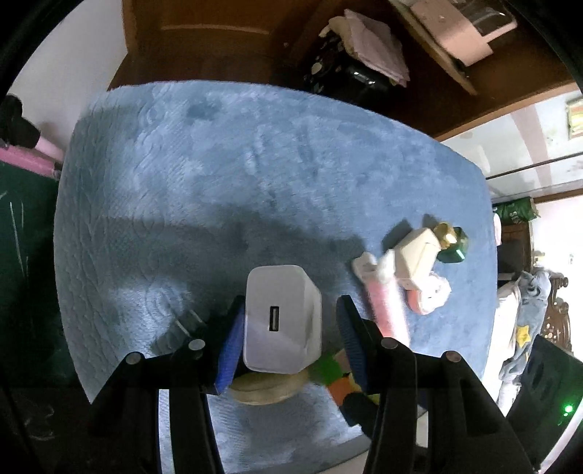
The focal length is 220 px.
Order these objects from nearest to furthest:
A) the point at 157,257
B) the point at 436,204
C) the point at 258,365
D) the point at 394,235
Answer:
1. the point at 258,365
2. the point at 157,257
3. the point at 394,235
4. the point at 436,204

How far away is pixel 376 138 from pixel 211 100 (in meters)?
0.17

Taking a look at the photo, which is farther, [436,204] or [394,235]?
[436,204]

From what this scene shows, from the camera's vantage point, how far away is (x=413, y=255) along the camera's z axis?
7.25 inches

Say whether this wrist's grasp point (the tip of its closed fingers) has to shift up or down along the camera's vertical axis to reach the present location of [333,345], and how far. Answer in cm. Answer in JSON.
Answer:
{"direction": "down", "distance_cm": 4.9}

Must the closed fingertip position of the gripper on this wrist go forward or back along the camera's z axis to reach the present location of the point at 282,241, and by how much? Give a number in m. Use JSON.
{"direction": "forward", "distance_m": 0.030}

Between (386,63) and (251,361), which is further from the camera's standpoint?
(386,63)

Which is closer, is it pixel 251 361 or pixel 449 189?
pixel 251 361

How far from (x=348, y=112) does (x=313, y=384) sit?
25.7cm

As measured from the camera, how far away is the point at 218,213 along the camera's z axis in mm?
145

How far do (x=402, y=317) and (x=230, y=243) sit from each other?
0.519 ft

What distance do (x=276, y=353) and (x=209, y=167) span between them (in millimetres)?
126

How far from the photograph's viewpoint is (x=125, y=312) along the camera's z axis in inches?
4.54

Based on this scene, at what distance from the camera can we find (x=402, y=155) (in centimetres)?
21.8

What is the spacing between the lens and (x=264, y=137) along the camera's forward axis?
160 millimetres

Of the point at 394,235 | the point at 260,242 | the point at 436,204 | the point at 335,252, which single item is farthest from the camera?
the point at 436,204

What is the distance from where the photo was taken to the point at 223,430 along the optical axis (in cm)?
13.0

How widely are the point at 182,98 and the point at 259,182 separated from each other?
0.10m

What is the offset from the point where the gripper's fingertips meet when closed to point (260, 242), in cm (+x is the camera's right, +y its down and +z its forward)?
(-2.2, -3.6, 2.4)

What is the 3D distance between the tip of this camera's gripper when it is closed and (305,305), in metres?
0.03

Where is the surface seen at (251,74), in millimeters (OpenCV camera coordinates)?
(-198, -830, 853)

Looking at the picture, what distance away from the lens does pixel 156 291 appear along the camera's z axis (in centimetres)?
12.5

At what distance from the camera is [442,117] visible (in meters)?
0.53

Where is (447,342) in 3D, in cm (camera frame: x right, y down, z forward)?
(22.3, 14.1, 24.0)

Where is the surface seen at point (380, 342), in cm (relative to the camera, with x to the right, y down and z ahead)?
(3.2, 3.6, 7.1)

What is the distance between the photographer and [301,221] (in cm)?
16.7

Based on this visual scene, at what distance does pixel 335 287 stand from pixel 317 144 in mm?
119
